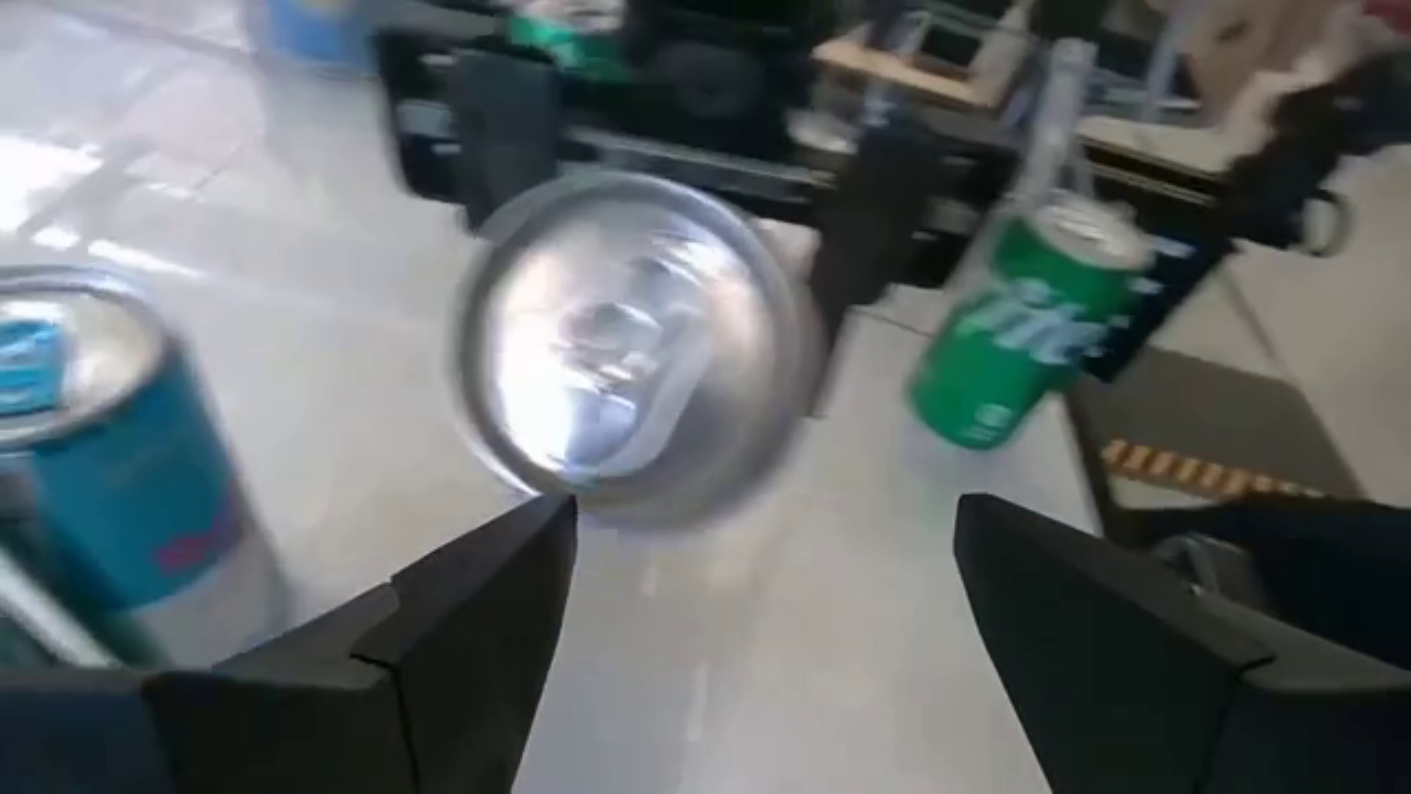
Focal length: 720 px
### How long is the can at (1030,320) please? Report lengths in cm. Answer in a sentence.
From one end to the other, the can at (1030,320) is roughly 12.5 cm.

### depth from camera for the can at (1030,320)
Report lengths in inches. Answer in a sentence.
The can at (1030,320) has a depth from the camera of 11.9 in.

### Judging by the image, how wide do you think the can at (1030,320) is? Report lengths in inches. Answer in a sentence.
Edge to edge, the can at (1030,320) spans 2.1 in.

